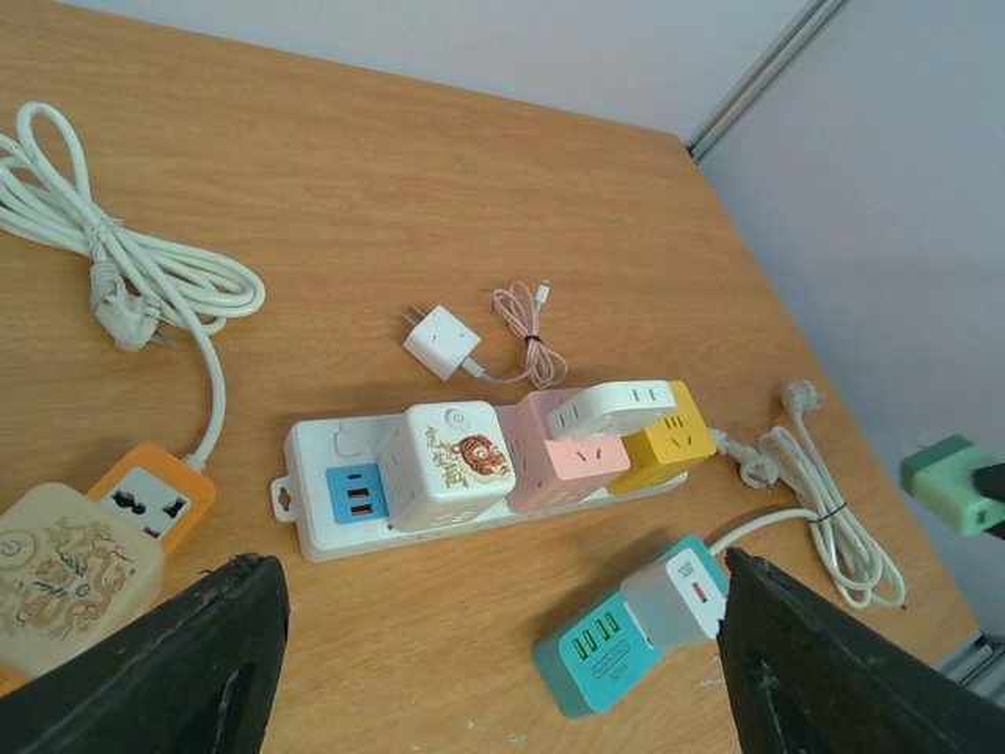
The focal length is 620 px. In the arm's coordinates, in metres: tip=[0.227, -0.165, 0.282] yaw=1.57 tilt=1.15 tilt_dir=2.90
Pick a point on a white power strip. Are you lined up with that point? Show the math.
White power strip: pixel (319, 446)
Spot straight below the gripper: (233, 744)
Error right in the picture ~ 0.006 m
Error up in the picture ~ 0.148 m
Picture right, in the arm's axes = (cos(yaw), sin(yaw)) = (cos(1.57), sin(1.57)) = (0.001, 1.000)
Picture up, in the arm's axes = (-sin(yaw), cos(yaw)) = (-1.000, 0.001)
Move = error right * picture right + error up * picture up = 0.006 * (0.001, 1.000) + 0.148 * (-1.000, 0.001) = (-0.148, 0.006) m
New position = tip + move = (0.227, -0.165) + (-0.148, 0.006) = (0.079, -0.159) m
Length of the move = sqrt((-0.148)**2 + 0.006**2) = 0.148 m
Lined up (within 0.02 m)? 0.148 >= 0.02, so no
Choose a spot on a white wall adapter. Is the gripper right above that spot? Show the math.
White wall adapter: pixel (442, 341)
Spot straight below the gripper: (233, 744)
Error right in the picture ~ 0.076 m
Error up in the picture ~ 0.254 m
Picture right, in the arm's axes = (cos(yaw), sin(yaw)) = (cos(1.57), sin(1.57)) = (0.001, 1.000)
Picture up, in the arm's axes = (-sin(yaw), cos(yaw)) = (-1.000, 0.001)
Move = error right * picture right + error up * picture up = 0.076 * (0.001, 1.000) + 0.254 * (-1.000, 0.001) = (-0.254, 0.076) m
New position = tip + move = (0.227, -0.165) + (-0.254, 0.076) = (-0.027, -0.089) m
Length of the move = sqrt((-0.254)**2 + 0.076**2) = 0.265 m
Lined up (within 0.02 m)? 0.265 >= 0.02, so no
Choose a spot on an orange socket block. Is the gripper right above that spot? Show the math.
Orange socket block: pixel (151, 487)
Spot straight below the gripper: (233, 744)
Error right in the picture ~ -0.071 m
Error up in the picture ~ 0.104 m
Picture right, in the arm's axes = (cos(yaw), sin(yaw)) = (cos(1.57), sin(1.57)) = (0.001, 1.000)
Picture up, in the arm's axes = (-sin(yaw), cos(yaw)) = (-1.000, 0.001)
Move = error right * picture right + error up * picture up = -0.071 * (0.001, 1.000) + 0.104 * (-1.000, 0.001) = (-0.104, -0.071) m
New position = tip + move = (0.227, -0.165) + (-0.104, -0.071) = (0.123, -0.236) m
Length of the move = sqrt((-0.104)**2 + (-0.071)**2) = 0.126 m
Lined up (within 0.02 m)? 0.126 >= 0.02, so no
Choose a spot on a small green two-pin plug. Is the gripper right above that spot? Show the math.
Small green two-pin plug: pixel (936, 475)
Spot straight below the gripper: (233, 744)
Error right in the picture ~ 0.304 m
Error up in the picture ~ 0.126 m
Picture right, in the arm's axes = (cos(yaw), sin(yaw)) = (cos(1.57), sin(1.57)) = (0.001, 1.000)
Picture up, in the arm's axes = (-sin(yaw), cos(yaw)) = (-1.000, 0.001)
Move = error right * picture right + error up * picture up = 0.304 * (0.001, 1.000) + 0.126 * (-1.000, 0.001) = (-0.126, 0.304) m
New position = tip + move = (0.227, -0.165) + (-0.126, 0.304) = (0.101, 0.139) m
Length of the move = sqrt((-0.126)**2 + 0.304**2) = 0.329 m
Lined up (within 0.02 m)? 0.329 >= 0.02, so no
